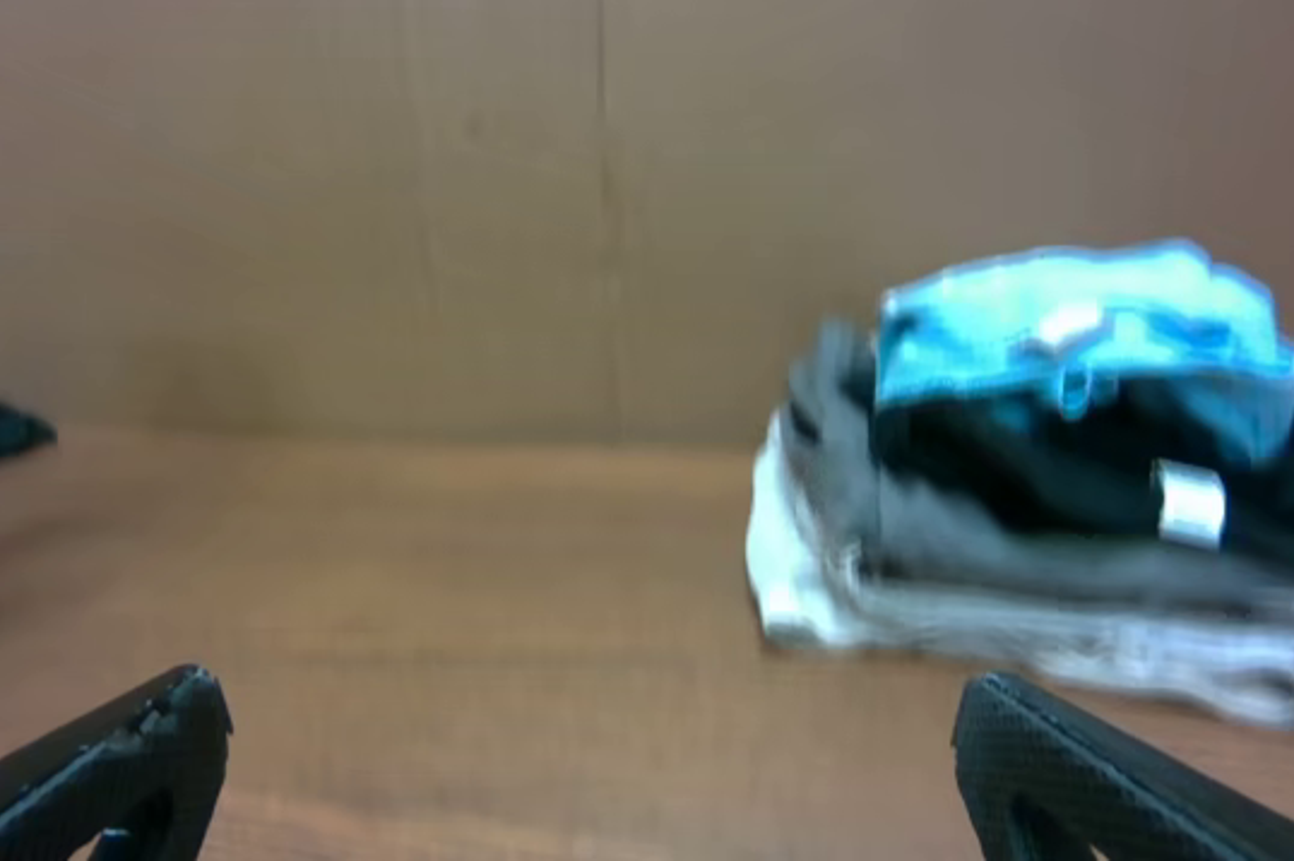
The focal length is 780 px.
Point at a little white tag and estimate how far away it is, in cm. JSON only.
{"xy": [1191, 520], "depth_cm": 36.3}
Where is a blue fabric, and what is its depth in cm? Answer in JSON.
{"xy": [1042, 323], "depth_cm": 38.7}
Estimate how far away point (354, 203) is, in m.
0.630
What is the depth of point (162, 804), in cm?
8.2
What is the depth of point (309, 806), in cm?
32.8
